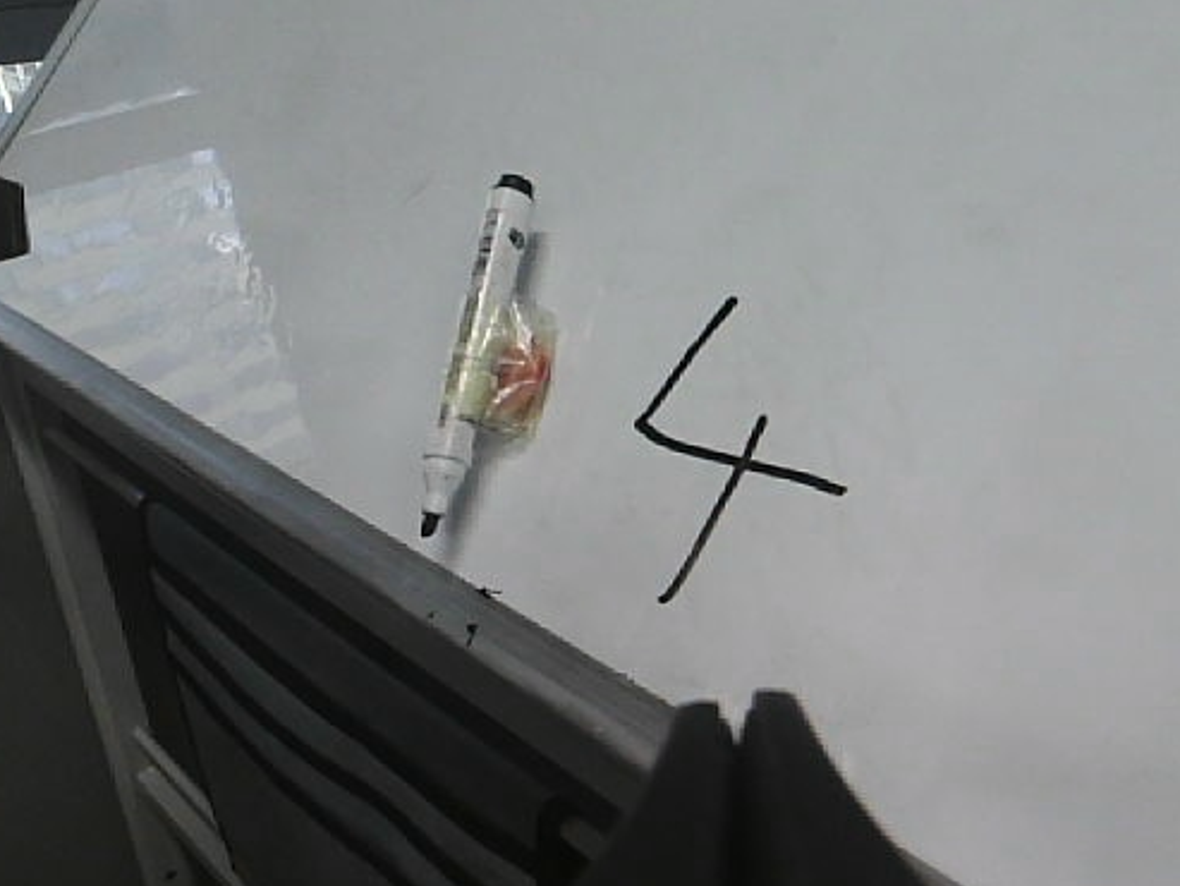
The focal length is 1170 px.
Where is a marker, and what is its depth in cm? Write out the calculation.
Pixel: (479, 338)
Opposite edges: (430, 534), (522, 177)
Size in pixels = √((522 - 430)² + (534 - 177)²) = 369 px
True size ≈ 13.2 cm
Distance from the camera = focal length · true size / size in pixels = 1170 · 13.2 / 369 = 41.9 cm
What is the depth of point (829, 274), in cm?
35.1
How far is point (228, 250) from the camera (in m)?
0.56
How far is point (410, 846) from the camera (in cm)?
51.3
